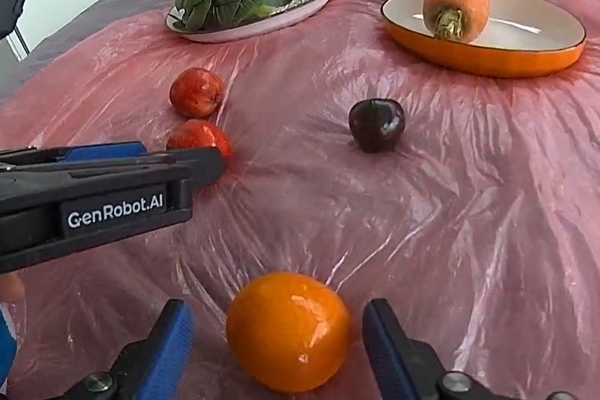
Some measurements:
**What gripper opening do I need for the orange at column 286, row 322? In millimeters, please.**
40

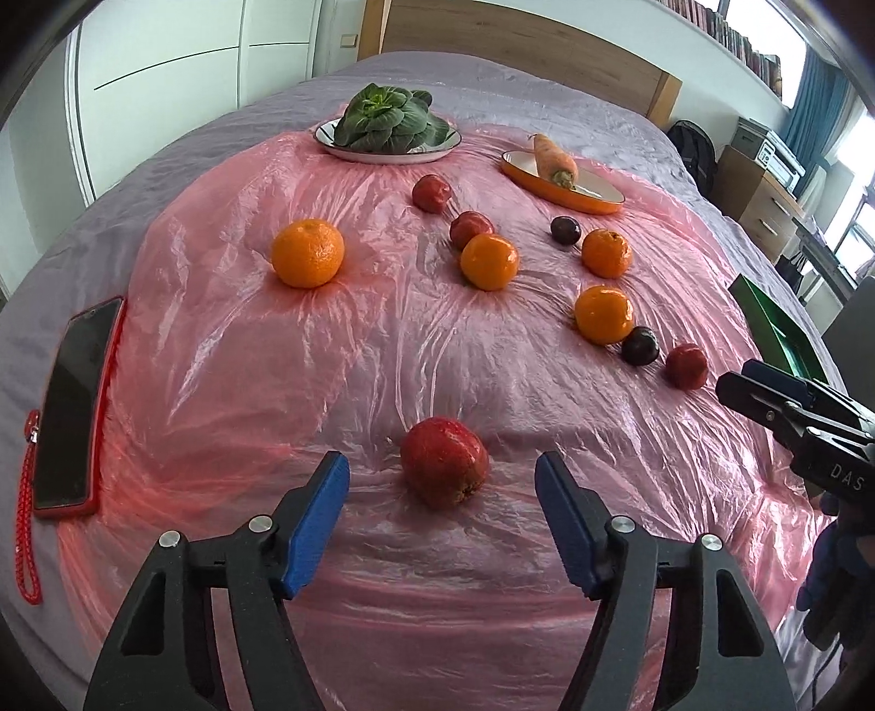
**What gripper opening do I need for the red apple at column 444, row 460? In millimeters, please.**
34

